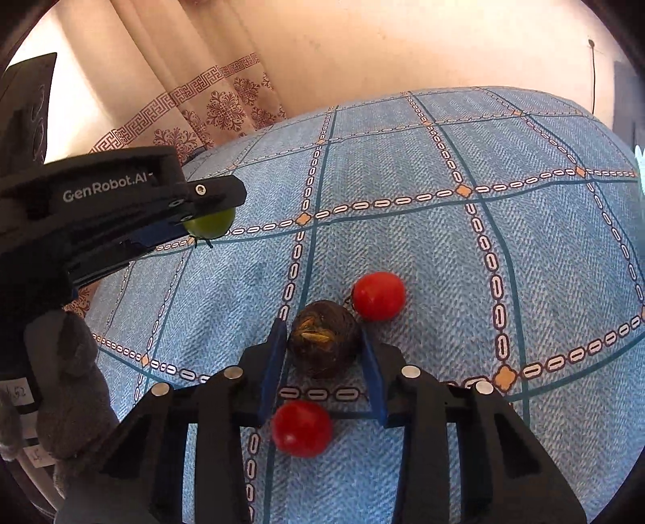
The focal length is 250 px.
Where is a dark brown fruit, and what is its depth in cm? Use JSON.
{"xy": [323, 342], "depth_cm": 10.7}
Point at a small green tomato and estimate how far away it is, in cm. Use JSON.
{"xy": [211, 226], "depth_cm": 12.5}
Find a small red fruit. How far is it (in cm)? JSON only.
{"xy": [301, 426], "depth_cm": 8.8}
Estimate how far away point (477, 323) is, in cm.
10.4
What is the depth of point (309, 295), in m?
0.151
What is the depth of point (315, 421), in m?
0.090
